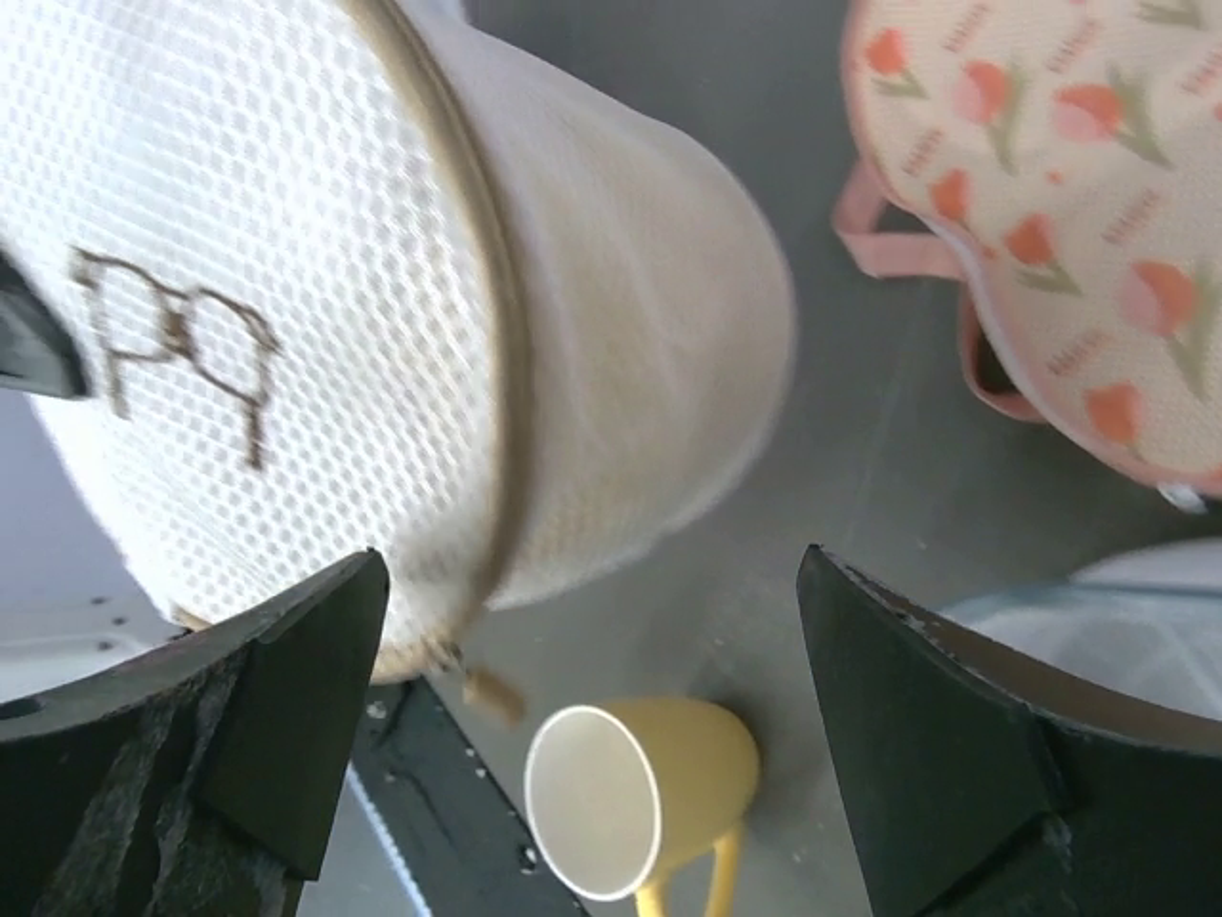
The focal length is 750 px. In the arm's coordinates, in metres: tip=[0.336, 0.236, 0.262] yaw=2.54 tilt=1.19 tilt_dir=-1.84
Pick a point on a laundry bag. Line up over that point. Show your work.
Laundry bag: pixel (396, 295)
Spot straight below the gripper: (942, 591)
Error right in the picture ≈ -0.008 m
Error up in the picture ≈ 0.045 m
Picture right, in the arm's axes = (cos(yaw), sin(yaw)) = (cos(2.54), sin(2.54)) = (-0.824, 0.566)
Picture up, in the arm's axes = (-sin(yaw), cos(yaw)) = (-0.566, -0.824)
Move = error right × picture right + error up × picture up = -0.008 × (-0.824, 0.566) + 0.045 × (-0.566, -0.824) = (-0.019, -0.042) m
New position = tip + move = (0.336, 0.236) + (-0.019, -0.042) = (0.317, 0.194) m
Length of the move = √((-0.019)² + (-0.042)²) = 0.046 m
Already lined up (within 0.02 m)? 0.046 ≥ 0.02, so no
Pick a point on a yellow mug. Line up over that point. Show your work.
Yellow mug: pixel (621, 822)
Spot straight below the gripper: (942, 591)
Error right in the picture ≈ -0.143 m
Error up in the picture ≈ -0.109 m
Picture right, in the arm's axes = (cos(yaw), sin(yaw)) = (cos(2.54), sin(2.54)) = (-0.824, 0.566)
Picture up, in the arm's axes = (-sin(yaw), cos(yaw)) = (-0.566, -0.824)
Move = error right × picture right + error up × picture up = -0.143 × (-0.824, 0.566) + (-0.109) × (-0.566, -0.824) = (0.180, 0.009) m
New position = tip + move = (0.336, 0.236) + (0.180, 0.009) = (0.516, 0.245) m
Length of the move = √(0.180² + 0.009²) = 0.180 m
Already lined up (within 0.02 m)? 0.180 ≥ 0.02, so no
